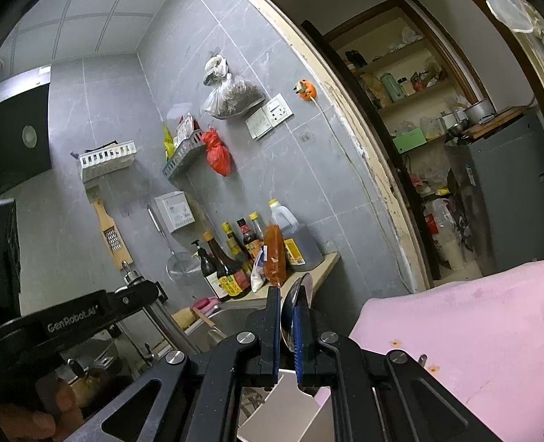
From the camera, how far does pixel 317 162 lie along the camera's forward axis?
65.7 cm

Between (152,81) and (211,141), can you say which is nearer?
(211,141)

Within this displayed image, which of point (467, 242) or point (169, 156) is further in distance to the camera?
point (467, 242)

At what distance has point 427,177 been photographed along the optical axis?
1.457 m

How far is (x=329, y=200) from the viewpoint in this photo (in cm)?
67.7

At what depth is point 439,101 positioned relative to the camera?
122.5 cm

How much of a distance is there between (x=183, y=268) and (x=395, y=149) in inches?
56.18

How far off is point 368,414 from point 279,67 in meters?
0.773

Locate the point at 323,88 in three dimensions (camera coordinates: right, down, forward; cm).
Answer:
(14.3, -38.5, 56.2)

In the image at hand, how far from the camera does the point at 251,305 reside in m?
0.661

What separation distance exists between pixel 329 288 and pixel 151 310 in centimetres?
72.2

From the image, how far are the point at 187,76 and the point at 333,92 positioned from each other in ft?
2.170

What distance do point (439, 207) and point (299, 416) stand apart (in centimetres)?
153.2

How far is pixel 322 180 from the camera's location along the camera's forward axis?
2.195 ft

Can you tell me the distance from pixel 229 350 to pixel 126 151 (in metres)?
0.904

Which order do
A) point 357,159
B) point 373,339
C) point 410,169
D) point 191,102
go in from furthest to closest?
point 410,169, point 191,102, point 357,159, point 373,339

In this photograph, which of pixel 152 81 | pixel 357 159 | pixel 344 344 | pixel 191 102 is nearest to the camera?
pixel 344 344

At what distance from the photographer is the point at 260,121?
27.48 inches

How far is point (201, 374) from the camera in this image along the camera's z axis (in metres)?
0.060

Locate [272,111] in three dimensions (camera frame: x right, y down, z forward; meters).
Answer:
(0.000, -0.347, 0.661)

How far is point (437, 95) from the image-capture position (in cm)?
121.4

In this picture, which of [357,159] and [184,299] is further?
[184,299]

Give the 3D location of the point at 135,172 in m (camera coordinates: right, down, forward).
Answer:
(-0.588, -0.216, 0.837)
